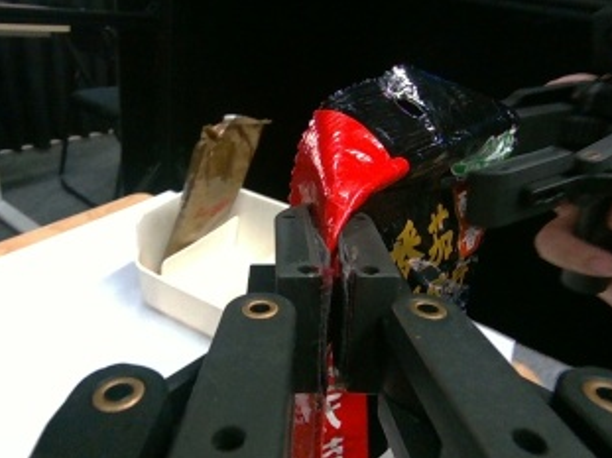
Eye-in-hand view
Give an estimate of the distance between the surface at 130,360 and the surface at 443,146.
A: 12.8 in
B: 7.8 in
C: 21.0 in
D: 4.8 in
A
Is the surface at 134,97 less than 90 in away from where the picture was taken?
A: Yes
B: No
A
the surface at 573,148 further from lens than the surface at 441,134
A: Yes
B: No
A
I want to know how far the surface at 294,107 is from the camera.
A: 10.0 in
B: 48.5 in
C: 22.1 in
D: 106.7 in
B
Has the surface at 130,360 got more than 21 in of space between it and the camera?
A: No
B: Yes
A
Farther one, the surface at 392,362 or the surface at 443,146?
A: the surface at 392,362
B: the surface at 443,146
B
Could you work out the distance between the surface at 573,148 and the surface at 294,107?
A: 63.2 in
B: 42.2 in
B
